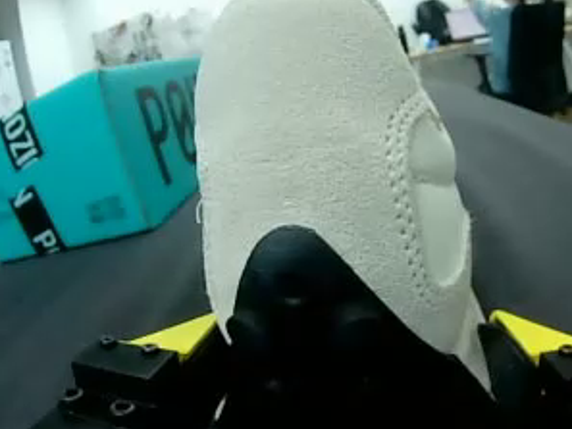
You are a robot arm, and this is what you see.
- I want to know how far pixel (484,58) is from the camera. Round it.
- About 205 centimeters
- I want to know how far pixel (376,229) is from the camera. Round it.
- About 8 centimeters
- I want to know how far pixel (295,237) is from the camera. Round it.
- About 8 centimeters
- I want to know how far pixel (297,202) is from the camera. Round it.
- About 8 centimeters
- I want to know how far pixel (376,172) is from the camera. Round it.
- About 9 centimeters
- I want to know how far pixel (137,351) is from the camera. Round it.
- About 8 centimeters
